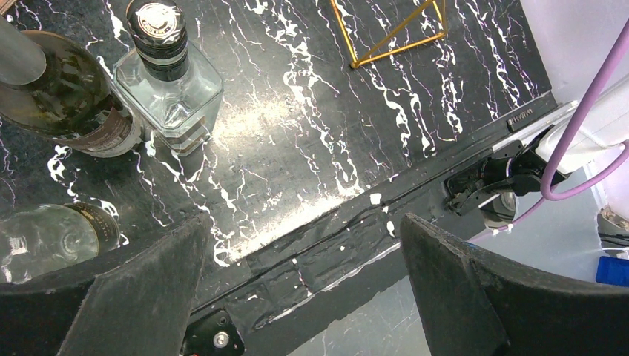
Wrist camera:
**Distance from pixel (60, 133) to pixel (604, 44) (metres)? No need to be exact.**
Around 0.83 m.

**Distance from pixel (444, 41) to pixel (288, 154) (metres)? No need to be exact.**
Around 0.36 m.

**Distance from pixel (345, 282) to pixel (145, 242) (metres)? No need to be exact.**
Around 0.42 m.

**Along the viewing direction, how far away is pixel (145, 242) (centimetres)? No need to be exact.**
I'd say 10 cm.

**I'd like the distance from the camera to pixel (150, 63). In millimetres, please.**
Depth: 187 mm.

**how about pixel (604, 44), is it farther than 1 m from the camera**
no

